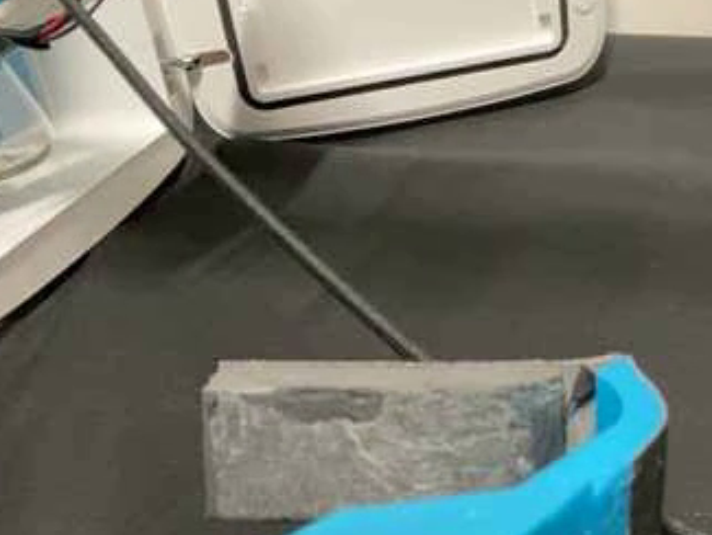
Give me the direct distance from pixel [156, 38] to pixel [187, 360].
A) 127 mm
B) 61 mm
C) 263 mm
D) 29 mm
C)

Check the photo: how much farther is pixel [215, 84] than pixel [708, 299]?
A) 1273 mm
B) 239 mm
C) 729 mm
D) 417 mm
B)

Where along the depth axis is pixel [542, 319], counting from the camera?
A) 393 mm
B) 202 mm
A)

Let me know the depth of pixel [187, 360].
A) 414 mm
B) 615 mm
A)

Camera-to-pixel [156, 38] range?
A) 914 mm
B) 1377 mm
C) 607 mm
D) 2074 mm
C)

